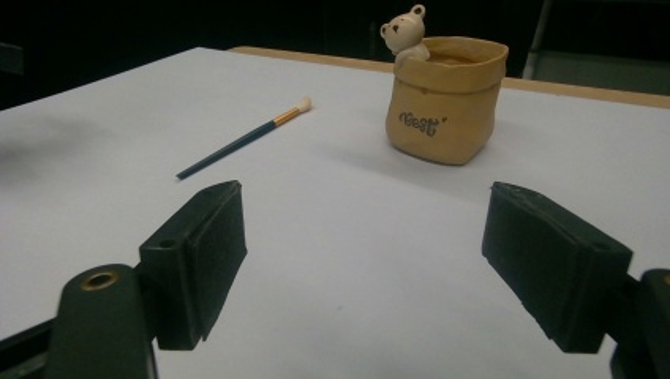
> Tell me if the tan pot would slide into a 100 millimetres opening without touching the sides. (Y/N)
Y.
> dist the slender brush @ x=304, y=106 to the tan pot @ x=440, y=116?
From the slender brush @ x=304, y=106 to the tan pot @ x=440, y=116 it is 168 millimetres.
